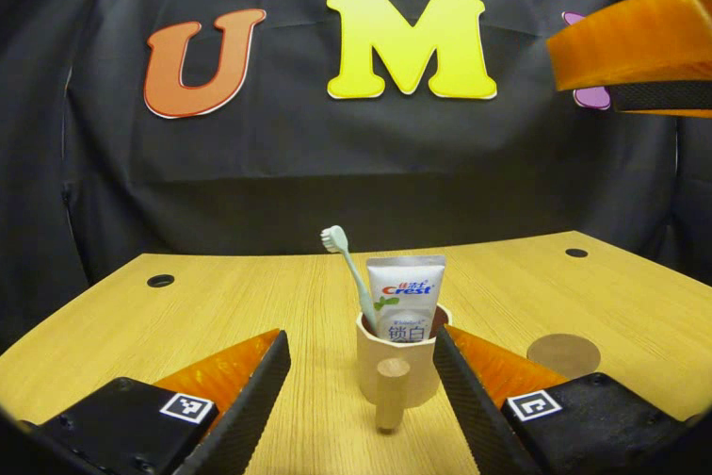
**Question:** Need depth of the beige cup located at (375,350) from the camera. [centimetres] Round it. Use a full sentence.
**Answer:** Seen from the camera, the beige cup located at (375,350) lies at a depth of 18 centimetres.

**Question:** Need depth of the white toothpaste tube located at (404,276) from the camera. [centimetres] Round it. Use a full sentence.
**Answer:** Seen from the camera, the white toothpaste tube located at (404,276) lies at a depth of 16 centimetres.

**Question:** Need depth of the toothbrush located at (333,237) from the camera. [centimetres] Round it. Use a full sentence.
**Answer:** Seen from the camera, the toothbrush located at (333,237) lies at a depth of 20 centimetres.

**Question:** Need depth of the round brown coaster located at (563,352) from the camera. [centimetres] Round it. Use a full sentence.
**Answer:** Seen from the camera, the round brown coaster located at (563,352) lies at a depth of 24 centimetres.

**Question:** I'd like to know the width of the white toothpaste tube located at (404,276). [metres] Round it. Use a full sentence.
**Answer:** The real-world width of the white toothpaste tube located at (404,276) is close to 0.04 metres.

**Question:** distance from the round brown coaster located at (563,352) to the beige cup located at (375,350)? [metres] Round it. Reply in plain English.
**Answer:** Straight-line distance, the round brown coaster located at (563,352) to the beige cup located at (375,350): 0.23 metres.

